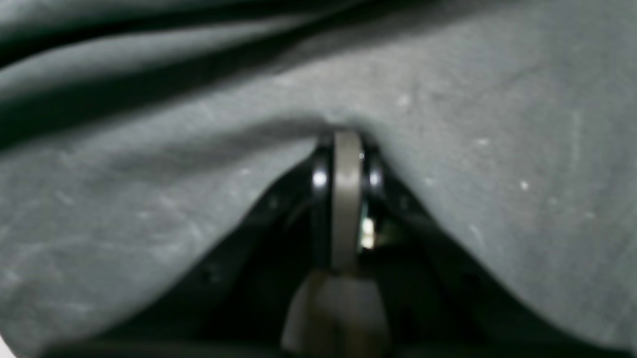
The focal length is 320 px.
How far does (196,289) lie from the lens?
2.45 inches

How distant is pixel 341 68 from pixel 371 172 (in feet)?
0.153

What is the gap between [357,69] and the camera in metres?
0.119

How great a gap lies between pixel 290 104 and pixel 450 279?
0.269 ft

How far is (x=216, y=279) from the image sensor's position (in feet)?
0.211

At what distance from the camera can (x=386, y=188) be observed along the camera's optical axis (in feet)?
0.295

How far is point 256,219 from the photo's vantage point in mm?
81

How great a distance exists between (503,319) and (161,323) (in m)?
0.058

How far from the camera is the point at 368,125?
0.119 meters

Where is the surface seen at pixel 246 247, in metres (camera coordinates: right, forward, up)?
(-0.016, 0.072, -0.015)

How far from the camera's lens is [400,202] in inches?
3.34

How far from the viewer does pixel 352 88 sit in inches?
4.66

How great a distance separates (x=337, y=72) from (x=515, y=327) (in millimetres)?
96

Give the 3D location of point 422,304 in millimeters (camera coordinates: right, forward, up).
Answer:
(23, 69, -27)

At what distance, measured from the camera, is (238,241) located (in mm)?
74

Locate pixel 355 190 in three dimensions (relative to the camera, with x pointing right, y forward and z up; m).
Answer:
(0.011, 0.093, -0.003)
